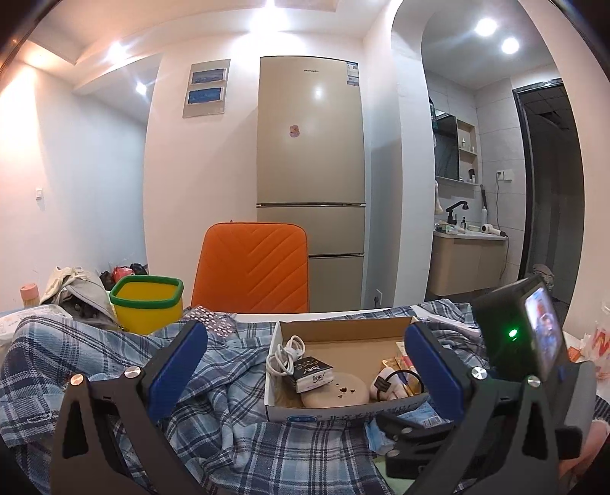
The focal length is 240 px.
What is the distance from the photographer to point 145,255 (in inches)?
114.34

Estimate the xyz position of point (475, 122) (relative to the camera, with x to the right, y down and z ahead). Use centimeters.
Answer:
(166.4, -128.5, 154.5)

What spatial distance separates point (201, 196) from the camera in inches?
57.86

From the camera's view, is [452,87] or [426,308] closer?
[426,308]

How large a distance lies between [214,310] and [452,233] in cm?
134.9

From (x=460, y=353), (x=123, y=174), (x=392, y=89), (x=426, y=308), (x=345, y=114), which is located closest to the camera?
(x=460, y=353)

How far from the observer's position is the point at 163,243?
4.928 feet

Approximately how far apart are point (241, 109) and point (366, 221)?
1208mm

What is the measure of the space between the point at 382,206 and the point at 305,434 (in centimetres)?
144.7

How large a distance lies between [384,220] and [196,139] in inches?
55.19

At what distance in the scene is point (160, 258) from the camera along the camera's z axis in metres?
1.523

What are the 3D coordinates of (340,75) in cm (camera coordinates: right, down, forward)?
(18.9, -92.3, 94.2)

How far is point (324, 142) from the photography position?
1014 millimetres

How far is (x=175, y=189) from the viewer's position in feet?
4.698

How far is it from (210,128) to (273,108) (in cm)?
68.7

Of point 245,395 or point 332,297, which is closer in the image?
point 245,395

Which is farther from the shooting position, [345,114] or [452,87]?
[452,87]

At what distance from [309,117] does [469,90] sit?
6.507 feet

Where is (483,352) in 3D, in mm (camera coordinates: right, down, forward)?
(296, 161, 277)

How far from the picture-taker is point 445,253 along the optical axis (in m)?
1.293

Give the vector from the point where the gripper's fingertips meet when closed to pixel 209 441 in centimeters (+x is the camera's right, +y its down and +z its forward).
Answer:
(-9.5, 15.5, 3.6)

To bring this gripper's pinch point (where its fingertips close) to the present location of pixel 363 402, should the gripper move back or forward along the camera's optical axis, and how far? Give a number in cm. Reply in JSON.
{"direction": "forward", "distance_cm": 9.3}

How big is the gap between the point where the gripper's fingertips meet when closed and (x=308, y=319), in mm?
358

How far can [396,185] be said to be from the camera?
1.251 metres

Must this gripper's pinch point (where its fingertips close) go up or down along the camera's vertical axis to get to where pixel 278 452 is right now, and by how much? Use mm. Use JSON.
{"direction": "down", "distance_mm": 164}

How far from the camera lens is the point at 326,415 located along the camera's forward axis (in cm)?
19.8

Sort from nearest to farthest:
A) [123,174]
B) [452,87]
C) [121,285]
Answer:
[121,285] < [452,87] < [123,174]
